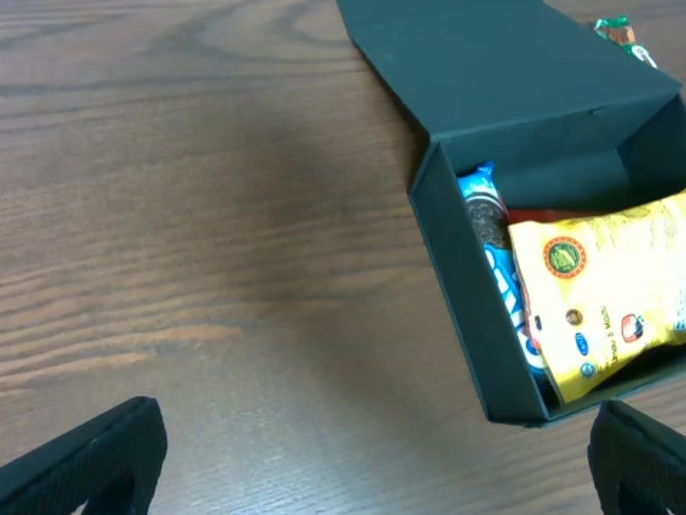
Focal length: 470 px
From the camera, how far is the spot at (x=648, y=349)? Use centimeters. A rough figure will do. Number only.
29
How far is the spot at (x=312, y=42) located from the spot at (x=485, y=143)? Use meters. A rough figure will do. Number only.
0.19
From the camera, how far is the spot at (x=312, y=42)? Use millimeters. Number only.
407
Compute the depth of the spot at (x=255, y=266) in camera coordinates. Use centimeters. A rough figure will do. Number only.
34
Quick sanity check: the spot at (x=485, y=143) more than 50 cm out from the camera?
No
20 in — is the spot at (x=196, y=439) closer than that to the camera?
Yes
